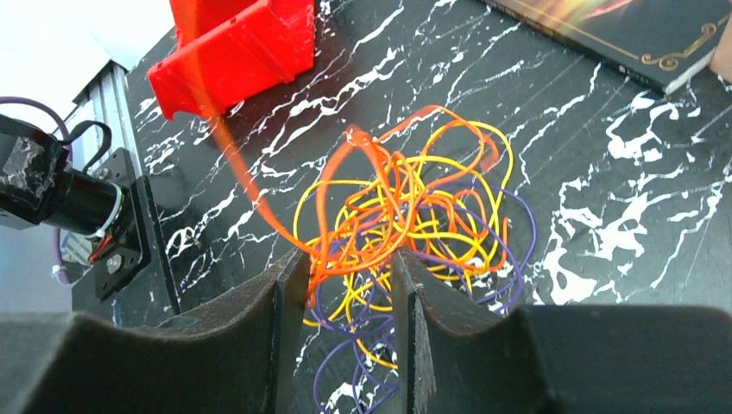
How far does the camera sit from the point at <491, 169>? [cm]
23.5 centimetres
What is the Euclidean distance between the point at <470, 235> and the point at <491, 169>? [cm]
4.5 centimetres
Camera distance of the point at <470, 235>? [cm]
22.4 centimetres
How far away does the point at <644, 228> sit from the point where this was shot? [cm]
18.5 centimetres
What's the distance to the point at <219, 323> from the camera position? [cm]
7.1 centimetres
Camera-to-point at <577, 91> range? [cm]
22.8 centimetres
